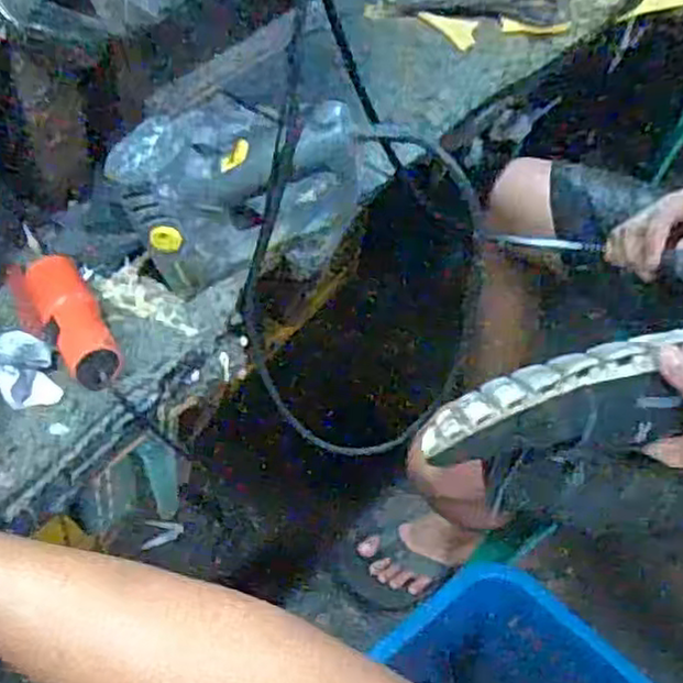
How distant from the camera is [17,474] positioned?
507mm

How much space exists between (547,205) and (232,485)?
53.8 cm

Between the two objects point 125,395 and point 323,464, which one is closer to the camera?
point 125,395

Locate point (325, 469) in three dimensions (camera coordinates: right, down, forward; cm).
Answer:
(-2.7, 19.0, 109.8)

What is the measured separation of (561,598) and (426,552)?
29.6cm

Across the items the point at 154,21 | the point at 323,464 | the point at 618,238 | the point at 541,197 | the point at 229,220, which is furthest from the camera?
the point at 323,464

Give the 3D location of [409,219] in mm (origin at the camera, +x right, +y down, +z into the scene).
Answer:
(78, -145, 1010)

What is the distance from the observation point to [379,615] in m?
1.079

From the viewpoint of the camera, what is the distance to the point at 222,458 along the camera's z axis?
104.9 centimetres

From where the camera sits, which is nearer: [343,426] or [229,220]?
[229,220]

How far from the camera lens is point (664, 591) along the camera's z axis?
792mm

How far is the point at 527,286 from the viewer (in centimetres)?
102.5

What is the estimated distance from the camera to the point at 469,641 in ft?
2.742

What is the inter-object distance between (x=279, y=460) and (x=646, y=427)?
0.538 metres

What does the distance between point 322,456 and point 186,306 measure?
499mm

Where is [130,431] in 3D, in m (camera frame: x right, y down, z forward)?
(-0.164, 0.071, 0.566)

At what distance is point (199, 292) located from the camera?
2.165 ft

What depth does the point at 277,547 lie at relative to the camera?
1074 mm

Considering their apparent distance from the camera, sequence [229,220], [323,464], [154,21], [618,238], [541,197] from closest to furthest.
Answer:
[154,21], [229,220], [618,238], [541,197], [323,464]

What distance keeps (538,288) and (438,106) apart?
0.280m

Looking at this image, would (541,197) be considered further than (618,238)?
Yes

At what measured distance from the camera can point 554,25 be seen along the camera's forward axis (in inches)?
39.71

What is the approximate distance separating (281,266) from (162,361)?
6.28 inches
